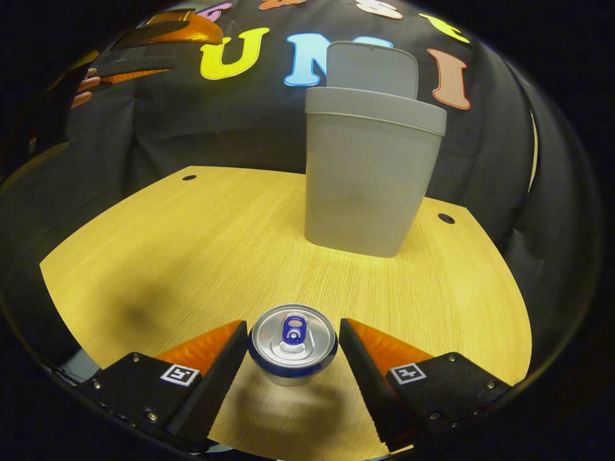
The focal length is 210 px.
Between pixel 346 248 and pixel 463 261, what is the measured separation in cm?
27.4

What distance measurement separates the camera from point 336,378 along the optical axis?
0.165m

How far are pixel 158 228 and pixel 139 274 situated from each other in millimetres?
151

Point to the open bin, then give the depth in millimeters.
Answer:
(368, 179), 268 millimeters

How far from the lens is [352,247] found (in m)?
0.346

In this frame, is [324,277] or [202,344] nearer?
[202,344]

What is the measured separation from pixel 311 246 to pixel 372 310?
16.7 centimetres

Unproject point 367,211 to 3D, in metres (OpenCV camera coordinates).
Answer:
(0.092, -0.033, 0.301)

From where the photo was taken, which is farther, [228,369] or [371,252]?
[371,252]

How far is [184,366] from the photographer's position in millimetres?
67

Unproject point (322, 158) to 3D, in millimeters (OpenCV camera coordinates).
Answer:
(22, -114, 267)

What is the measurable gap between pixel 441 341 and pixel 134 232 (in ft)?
2.078

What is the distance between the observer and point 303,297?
26.3 cm

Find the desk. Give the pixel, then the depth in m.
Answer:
(188,256), 0.307 m

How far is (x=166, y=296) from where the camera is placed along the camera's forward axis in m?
0.233

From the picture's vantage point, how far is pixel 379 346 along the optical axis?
101mm

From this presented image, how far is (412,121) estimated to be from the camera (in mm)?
196

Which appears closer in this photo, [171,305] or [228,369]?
[228,369]

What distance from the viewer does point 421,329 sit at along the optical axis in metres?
0.217
